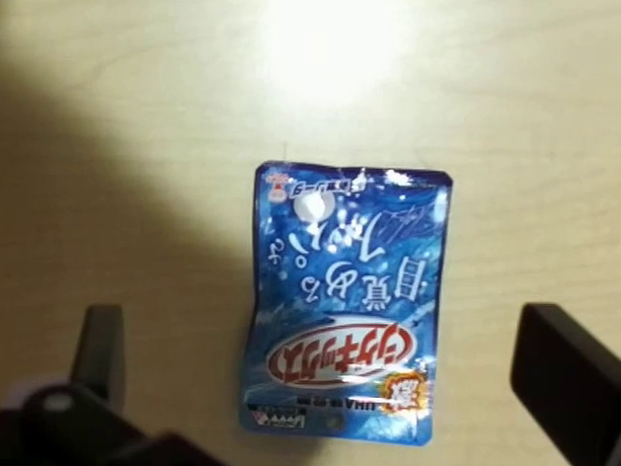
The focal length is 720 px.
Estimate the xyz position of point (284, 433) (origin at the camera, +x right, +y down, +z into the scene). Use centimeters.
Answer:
(-1.2, 9.0, 32.3)

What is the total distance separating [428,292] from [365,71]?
0.323ft

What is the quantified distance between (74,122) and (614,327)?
256mm

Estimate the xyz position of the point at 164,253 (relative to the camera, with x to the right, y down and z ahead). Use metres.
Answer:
(-0.065, 0.009, 0.314)

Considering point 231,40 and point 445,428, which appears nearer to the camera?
point 231,40

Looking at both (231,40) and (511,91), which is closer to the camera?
(231,40)

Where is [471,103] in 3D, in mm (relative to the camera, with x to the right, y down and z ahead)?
(67, -55, 329)

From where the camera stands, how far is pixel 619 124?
1.115 ft

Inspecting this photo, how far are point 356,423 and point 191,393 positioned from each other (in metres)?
0.075

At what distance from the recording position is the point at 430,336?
0.328 meters

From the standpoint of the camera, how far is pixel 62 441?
0.100m

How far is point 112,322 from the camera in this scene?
5.56 inches

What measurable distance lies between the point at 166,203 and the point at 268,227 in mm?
46

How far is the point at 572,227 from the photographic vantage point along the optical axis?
34.2 cm

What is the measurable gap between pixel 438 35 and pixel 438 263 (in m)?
0.097

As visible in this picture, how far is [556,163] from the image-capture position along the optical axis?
1.107 feet

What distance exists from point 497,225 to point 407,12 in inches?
3.93

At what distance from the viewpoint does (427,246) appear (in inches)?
12.82

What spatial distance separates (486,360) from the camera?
343mm

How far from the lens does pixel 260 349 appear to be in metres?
0.316
